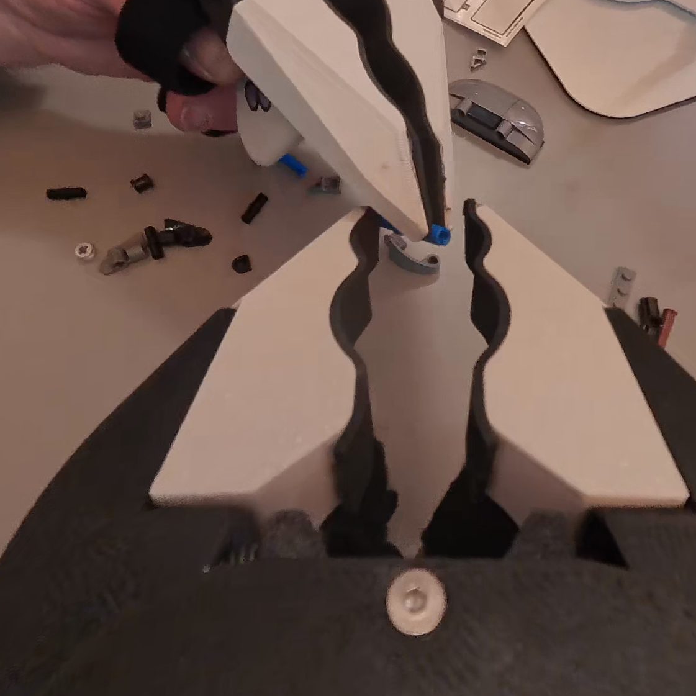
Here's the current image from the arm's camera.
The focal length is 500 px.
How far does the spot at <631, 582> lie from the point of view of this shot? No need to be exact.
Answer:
About 5 centimeters from the camera.
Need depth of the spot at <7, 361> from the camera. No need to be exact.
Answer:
Estimated at 24 centimeters.
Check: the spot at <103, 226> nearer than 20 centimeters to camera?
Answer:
no
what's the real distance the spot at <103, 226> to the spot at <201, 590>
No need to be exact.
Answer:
About 24 centimeters apart.
